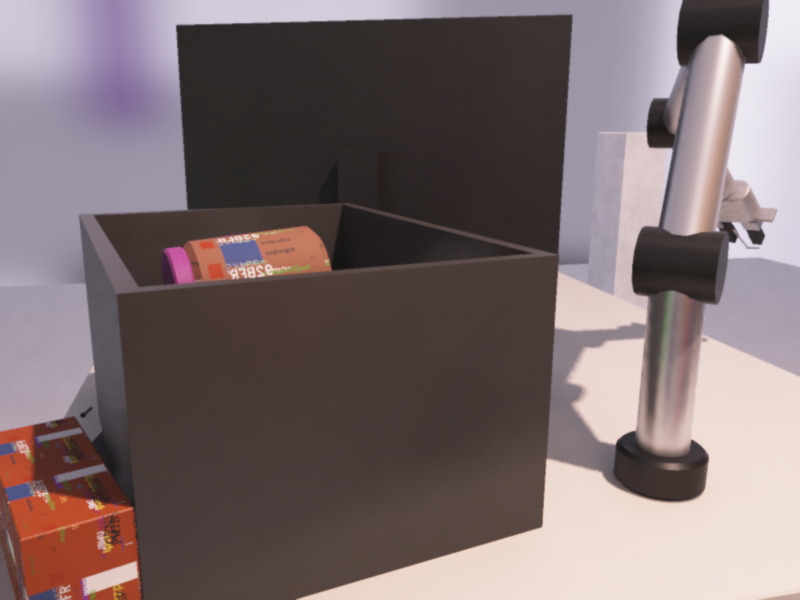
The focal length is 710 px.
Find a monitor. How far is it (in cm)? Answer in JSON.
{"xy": [383, 118], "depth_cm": 95.3}
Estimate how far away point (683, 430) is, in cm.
60.6
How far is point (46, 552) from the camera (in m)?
0.390
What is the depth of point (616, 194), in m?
2.091
